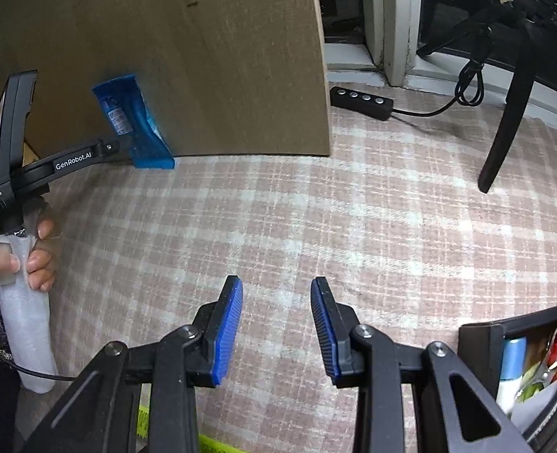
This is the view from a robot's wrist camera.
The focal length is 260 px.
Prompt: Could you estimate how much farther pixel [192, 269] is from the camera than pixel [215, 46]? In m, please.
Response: 0.062 m.

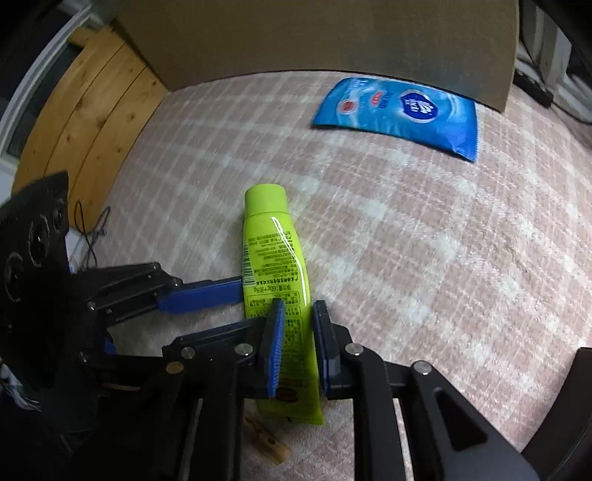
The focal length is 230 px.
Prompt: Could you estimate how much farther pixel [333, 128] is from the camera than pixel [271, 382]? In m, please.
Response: 0.099 m.

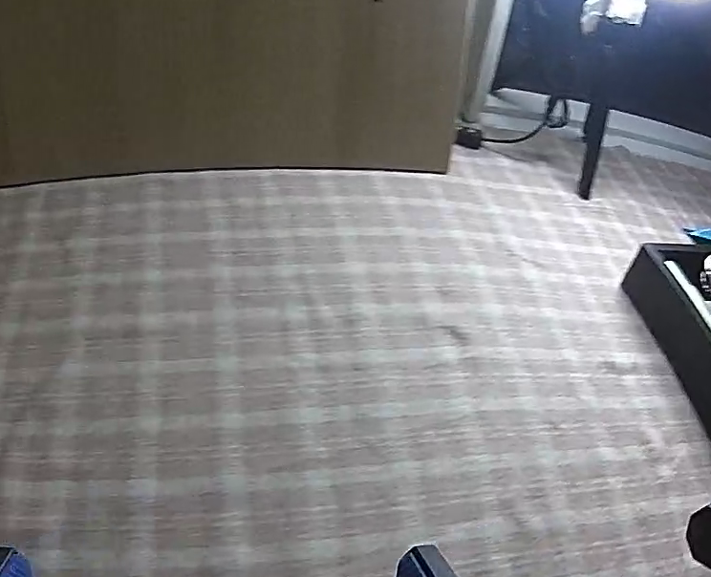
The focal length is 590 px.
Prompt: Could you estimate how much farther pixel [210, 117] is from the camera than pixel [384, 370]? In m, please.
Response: 0.132 m.

